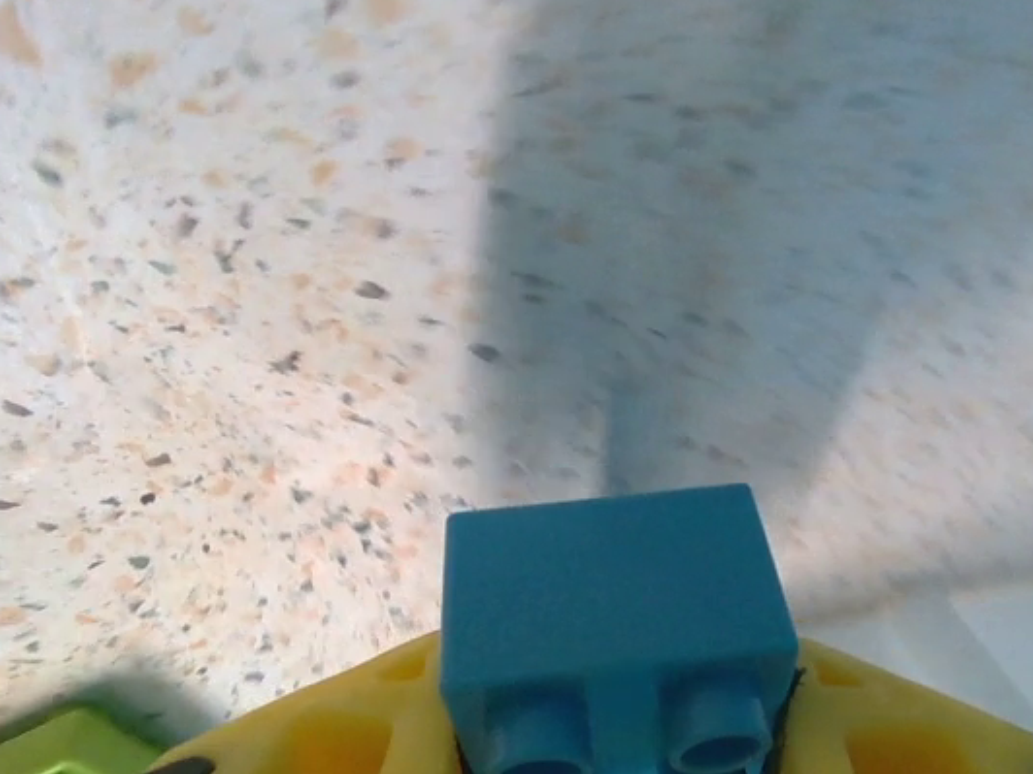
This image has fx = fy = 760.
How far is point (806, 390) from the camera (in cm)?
13.6
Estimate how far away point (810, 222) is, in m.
0.114
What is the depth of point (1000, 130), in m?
0.115
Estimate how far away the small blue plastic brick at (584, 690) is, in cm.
6.6
